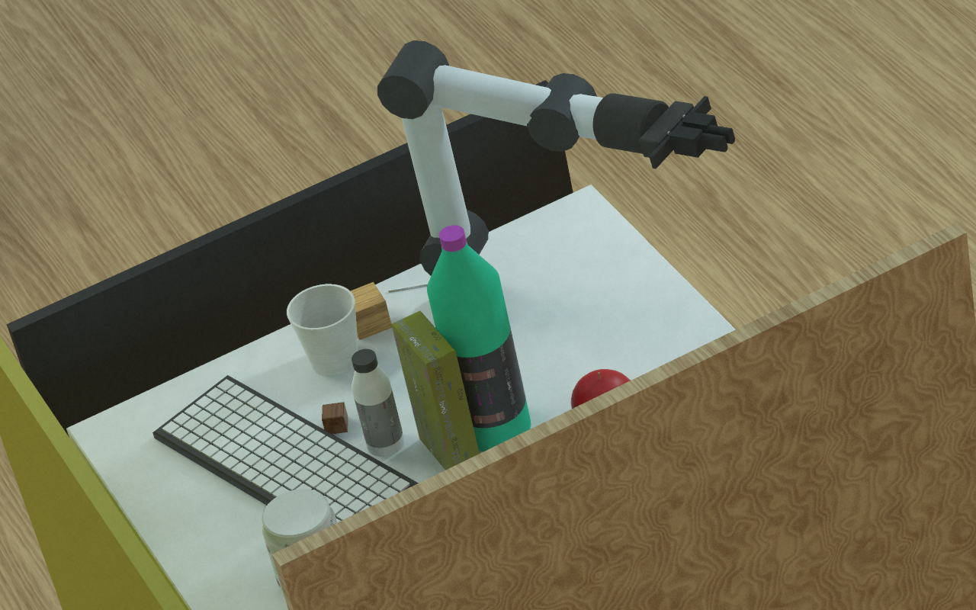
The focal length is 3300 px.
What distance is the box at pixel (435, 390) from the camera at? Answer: 3.92 m
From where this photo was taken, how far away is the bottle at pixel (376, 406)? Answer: 4.01 m
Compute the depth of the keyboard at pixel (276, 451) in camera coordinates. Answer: 4.09 m
